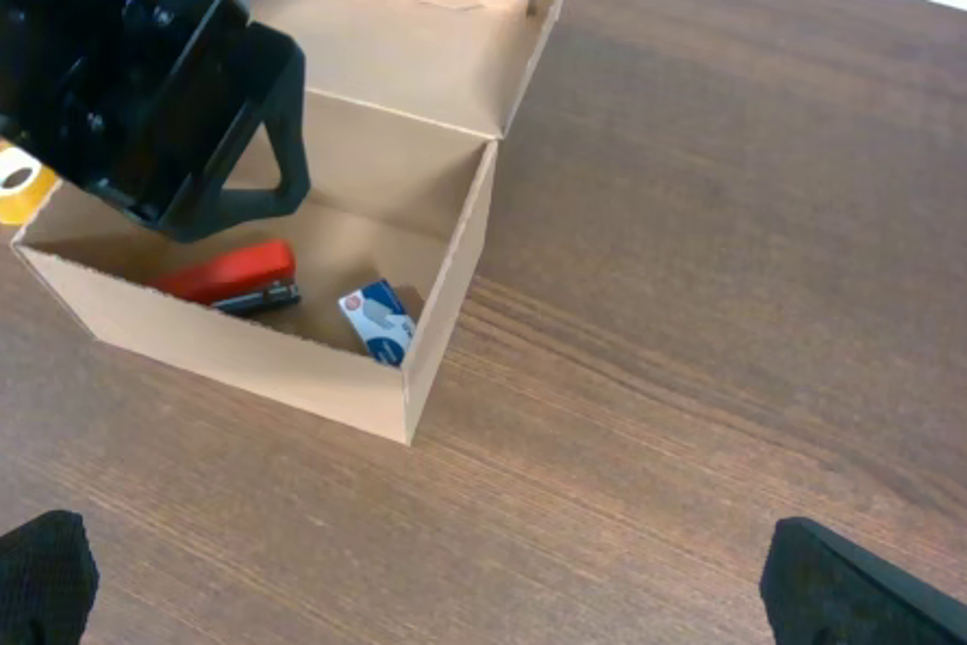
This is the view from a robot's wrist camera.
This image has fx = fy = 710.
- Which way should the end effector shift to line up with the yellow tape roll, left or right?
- left
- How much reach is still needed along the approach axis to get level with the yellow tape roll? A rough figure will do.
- 357mm
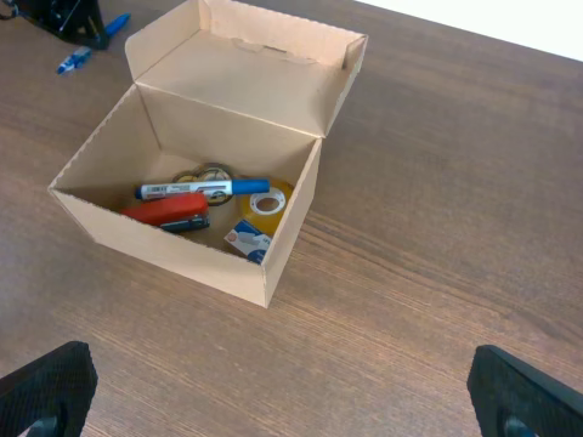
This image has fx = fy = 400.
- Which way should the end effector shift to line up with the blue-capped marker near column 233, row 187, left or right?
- left
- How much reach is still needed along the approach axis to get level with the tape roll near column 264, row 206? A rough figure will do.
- 307mm
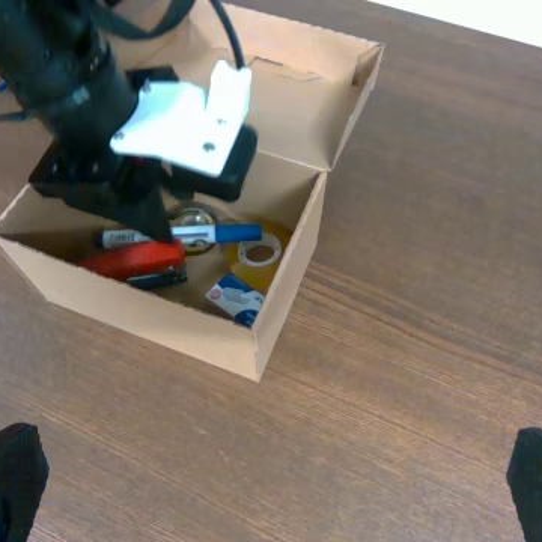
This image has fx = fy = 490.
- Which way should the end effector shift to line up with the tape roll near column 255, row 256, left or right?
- left
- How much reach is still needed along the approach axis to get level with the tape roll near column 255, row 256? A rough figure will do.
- 308mm
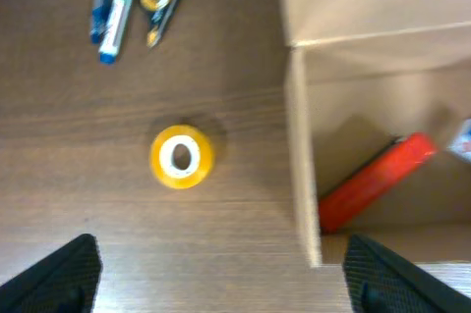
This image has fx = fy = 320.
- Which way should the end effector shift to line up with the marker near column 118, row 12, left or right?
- left
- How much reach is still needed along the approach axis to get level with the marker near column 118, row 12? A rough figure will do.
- 259mm
